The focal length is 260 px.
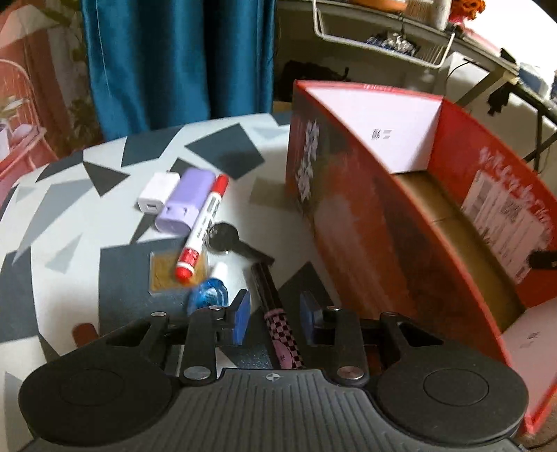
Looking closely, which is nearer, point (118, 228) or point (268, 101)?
point (118, 228)

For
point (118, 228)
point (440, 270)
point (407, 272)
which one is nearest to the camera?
point (440, 270)

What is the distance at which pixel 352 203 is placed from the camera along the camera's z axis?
16.7 cm

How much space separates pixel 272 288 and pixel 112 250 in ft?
0.576

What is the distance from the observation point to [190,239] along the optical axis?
0.232 metres

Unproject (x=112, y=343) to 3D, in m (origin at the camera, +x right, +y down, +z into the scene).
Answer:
(-0.055, 0.036, 0.070)

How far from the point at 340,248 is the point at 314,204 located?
0.182 feet

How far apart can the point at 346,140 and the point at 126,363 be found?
16.6 centimetres

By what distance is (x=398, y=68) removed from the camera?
35.84 inches

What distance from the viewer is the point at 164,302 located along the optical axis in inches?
8.25

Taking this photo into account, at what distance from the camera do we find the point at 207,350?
7.1 centimetres

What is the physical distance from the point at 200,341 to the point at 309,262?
7.13 inches

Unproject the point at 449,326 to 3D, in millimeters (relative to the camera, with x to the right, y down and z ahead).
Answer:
(78, 41, 92)

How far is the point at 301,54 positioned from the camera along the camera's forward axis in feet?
3.181

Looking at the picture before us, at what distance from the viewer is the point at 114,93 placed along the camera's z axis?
342 mm

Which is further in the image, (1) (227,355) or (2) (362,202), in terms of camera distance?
(1) (227,355)

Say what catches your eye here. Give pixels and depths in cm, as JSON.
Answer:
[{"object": "purple charger", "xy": [186, 200], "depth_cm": 26.0}, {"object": "red cardboard box", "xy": [348, 195], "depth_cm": 17.1}, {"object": "pink-and-black checkered pen", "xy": [279, 320], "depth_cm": 19.3}, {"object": "red marker", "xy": [204, 226], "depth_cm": 24.6}, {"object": "white adapter", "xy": [157, 193], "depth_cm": 26.6}, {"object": "black key", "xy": [233, 240], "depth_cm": 24.9}]

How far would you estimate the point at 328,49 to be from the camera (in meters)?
0.933
